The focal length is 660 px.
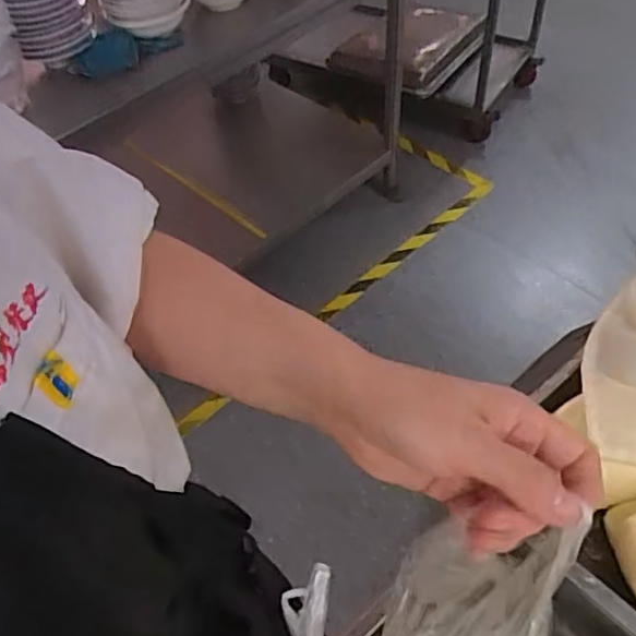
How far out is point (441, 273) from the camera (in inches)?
82.74

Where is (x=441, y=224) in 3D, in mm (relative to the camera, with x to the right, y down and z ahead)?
(414, -315, 2222)

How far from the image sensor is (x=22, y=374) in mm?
284

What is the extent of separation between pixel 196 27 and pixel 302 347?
1.302 m

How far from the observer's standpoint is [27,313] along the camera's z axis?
28.8cm

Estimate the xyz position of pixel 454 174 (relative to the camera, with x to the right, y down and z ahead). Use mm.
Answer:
(475, -502, 2304)

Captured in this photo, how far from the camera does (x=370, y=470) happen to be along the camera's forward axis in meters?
0.362

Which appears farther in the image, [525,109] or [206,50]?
[525,109]

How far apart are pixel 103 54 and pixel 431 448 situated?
1266 mm

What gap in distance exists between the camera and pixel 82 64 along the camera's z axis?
130.7 cm

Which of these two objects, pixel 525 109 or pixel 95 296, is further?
pixel 525 109

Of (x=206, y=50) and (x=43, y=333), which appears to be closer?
(x=43, y=333)

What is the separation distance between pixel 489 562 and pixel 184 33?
131.8cm

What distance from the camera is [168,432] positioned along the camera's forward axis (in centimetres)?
40.6

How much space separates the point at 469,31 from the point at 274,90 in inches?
32.95

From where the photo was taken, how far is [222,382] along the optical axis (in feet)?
1.326

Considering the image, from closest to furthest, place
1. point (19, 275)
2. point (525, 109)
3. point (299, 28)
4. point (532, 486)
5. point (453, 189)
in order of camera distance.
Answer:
point (19, 275) → point (532, 486) → point (299, 28) → point (453, 189) → point (525, 109)

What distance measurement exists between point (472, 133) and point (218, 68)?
1.340m

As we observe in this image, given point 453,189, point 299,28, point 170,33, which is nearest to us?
point 170,33

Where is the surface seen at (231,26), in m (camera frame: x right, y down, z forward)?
(-0.193, -0.650, 1.461)

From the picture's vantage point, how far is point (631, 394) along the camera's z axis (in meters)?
0.548

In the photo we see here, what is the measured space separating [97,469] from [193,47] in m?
1.303

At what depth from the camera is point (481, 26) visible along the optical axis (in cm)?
267.3
